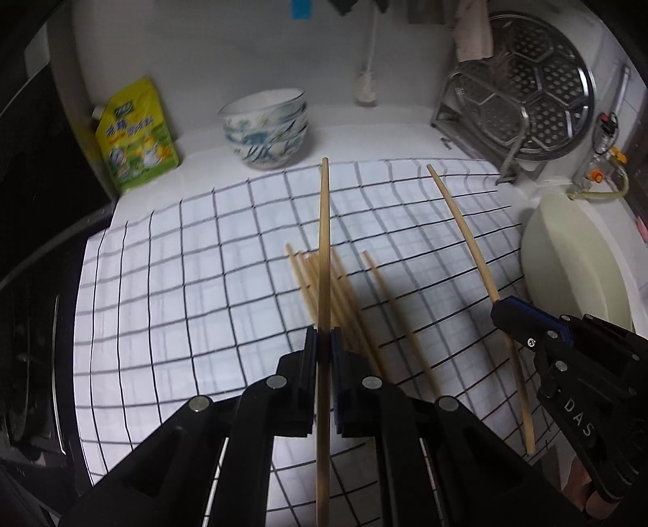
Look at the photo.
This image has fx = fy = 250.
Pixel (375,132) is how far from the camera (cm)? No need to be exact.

About 42 cm from the camera.

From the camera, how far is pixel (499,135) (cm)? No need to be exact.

The depth is 32 cm.

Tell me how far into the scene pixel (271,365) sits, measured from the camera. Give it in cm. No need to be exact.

Estimated at 20 cm.

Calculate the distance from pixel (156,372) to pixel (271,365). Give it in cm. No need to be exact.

12 cm or so.

